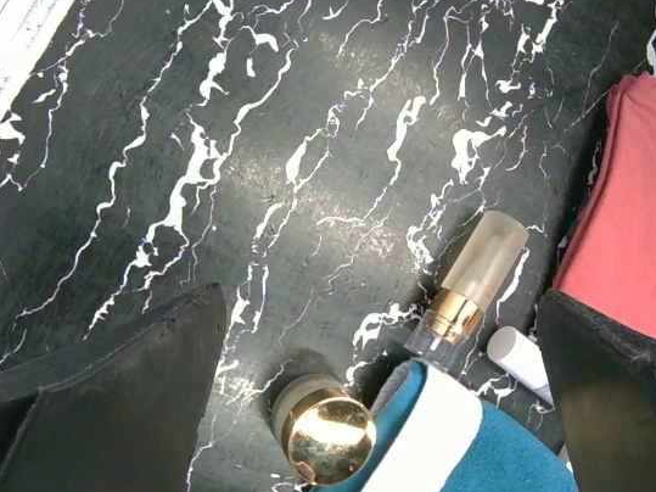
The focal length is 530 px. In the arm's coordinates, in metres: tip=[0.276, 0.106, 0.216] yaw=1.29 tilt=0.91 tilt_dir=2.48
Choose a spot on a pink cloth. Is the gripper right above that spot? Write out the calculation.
Pink cloth: at (642, 251)
Going straight down, the gripper lands at: (243, 243)
Gap right in the image ~ 0.331 m
Gap up in the image ~ -0.015 m
Image right, in the arm's axes = (cos(yaw), sin(yaw)) = (cos(1.29), sin(1.29)) = (0.277, 0.961)
Image up, in the arm's axes = (-sin(yaw), cos(yaw)) = (-0.961, 0.277)
Move = gap right * image right + gap up * image up = 0.331 * (0.277, 0.961) + (-0.015) * (-0.961, 0.277) = (0.106, 0.314) m
Goal = tip + move = (0.276, 0.106) + (0.106, 0.314) = (0.382, 0.420) m
Distance to move = sqrt(0.106**2 + 0.314**2) = 0.331 m
Lined up (within 0.02 m)? 0.331 >= 0.02, so no
